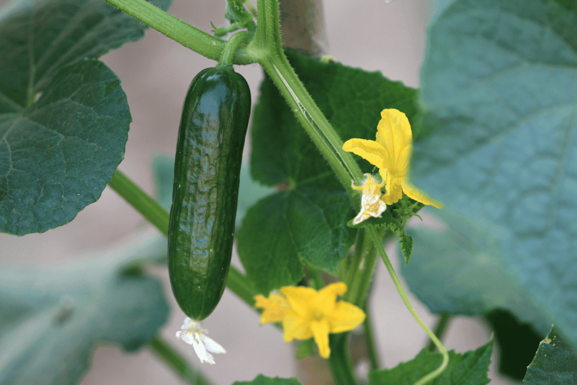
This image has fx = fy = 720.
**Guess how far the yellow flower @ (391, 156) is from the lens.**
About 33.5 centimeters from the camera.

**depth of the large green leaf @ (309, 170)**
Around 44.3 centimeters.

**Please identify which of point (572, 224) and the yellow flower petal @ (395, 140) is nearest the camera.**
Closer: point (572, 224)

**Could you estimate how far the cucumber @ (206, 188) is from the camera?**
The depth is 35.4 centimeters.

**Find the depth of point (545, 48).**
Depth: 29.2 centimeters.

